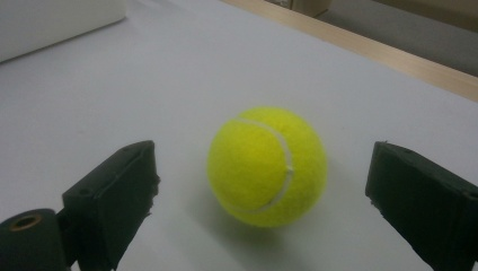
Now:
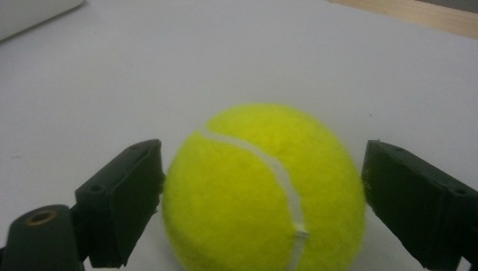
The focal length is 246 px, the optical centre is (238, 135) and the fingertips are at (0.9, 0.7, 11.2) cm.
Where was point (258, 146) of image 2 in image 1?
[271, 126]
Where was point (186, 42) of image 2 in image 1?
[208, 58]
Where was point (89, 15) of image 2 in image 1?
[128, 29]
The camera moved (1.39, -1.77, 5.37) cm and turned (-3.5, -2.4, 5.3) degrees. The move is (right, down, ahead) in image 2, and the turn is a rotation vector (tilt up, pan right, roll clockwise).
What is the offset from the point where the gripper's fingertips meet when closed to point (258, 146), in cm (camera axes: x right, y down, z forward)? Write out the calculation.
Match in image 1: (271, 126)
Lens distortion: small
With the camera's turn undone = (271, 126) rotated by (3.5, 2.4, -5.3) degrees = (280, 107)
Shift in y = 107 - 146 = -39 px
Pixels from centre = 107 - 135 = -28 px
Depth = (focal length * move down - pixels from centre * move ahead) / shift = (246 * (-1.77) - (-28) * 5.37) / (-39) = (-435.42 - (-150.36)) / (-39) = -285.06 / (-39) = 7.3 cm
Right of the camera = (x - centre x) * depth / focal length = (258 - 238) * 7.3 / 246 = 0.6 cm
Down from the camera = (y - centre y) * depth / focal length = (146 - 135) * 7.3 / 246 = 0.3 cm
From the fingertips = (right, down, depth) - fingertips = (0.6, 0.3, 7.3) - (0.9, 0.7, 11.2) = (-0.3, -0.4, -3.9) cm
Between the fingers? maybe
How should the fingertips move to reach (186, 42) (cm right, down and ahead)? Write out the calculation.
Match in image 1: (208, 58)
Lens distortion: small
With the camera's turn undone = (208, 58) rotated by (3.5, 2.4, -5.3) degrees = (210, 44)
Shift in x = 210 - 186 = 24 px
Pixels from centre = 210 - 238 = -28 px
Depth = (focal length * move right - pixels from centre * move ahead) / shift = (246 * 1.39 - (-28) * 5.37) / 24 = (341.94 - (-150.36)) / 24 = 492.3 / 24 = 20.5 cm
Right of the camera = (x - centre x) * depth / focal length = (186 - 238) * 20.5 / 246 = -4.3 cm
Down from the camera = (y - centre y) * depth / focal length = (42 - 135) * 20.5 / 246 = -7.8 cm
From the fingertips = (right, down, depth) - fingertips = (-4.3, -7.8, 20.5) - (0.9, 0.7, 11.2) = (-5.2, -8.5, 9.3) cm
Between the fingers? no
